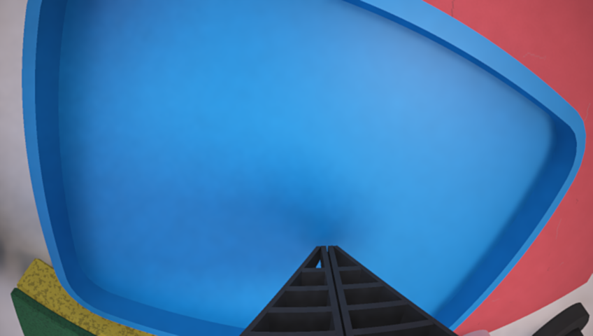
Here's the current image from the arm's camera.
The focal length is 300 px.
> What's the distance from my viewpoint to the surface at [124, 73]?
2.9 in
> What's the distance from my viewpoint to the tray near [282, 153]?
3.5 in
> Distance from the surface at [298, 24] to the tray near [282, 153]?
1.5 in
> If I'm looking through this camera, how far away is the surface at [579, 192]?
4.3 in
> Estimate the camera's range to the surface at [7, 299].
5.6 in
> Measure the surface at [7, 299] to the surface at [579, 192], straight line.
16.0 in
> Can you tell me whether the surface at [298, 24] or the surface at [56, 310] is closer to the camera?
The surface at [298, 24]
